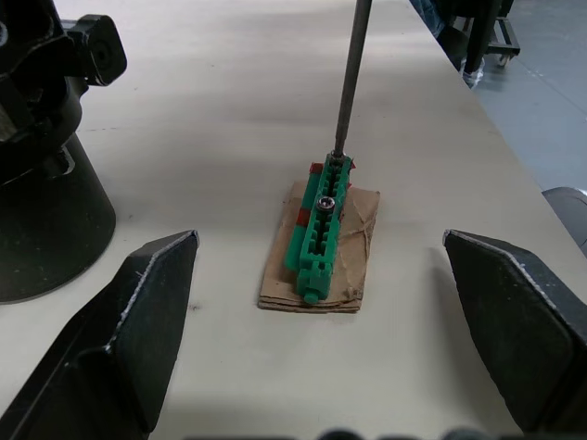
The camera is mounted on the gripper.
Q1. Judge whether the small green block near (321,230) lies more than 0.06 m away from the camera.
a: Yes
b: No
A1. a

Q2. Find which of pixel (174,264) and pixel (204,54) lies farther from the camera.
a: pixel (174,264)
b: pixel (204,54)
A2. b

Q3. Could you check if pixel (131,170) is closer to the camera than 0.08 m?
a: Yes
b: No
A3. b

